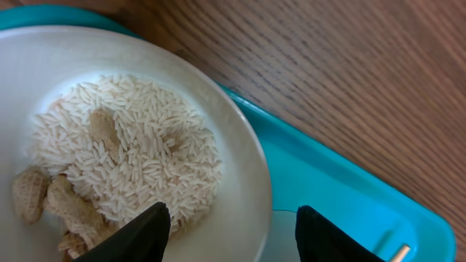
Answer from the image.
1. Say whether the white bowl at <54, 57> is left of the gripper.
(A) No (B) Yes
(B)
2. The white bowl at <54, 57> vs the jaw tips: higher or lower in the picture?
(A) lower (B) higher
(B)
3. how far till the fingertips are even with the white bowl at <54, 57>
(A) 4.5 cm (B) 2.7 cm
(B)
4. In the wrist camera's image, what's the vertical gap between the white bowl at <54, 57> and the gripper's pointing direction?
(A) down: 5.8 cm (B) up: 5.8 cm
(B)
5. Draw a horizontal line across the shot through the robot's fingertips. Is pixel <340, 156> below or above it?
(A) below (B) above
(B)
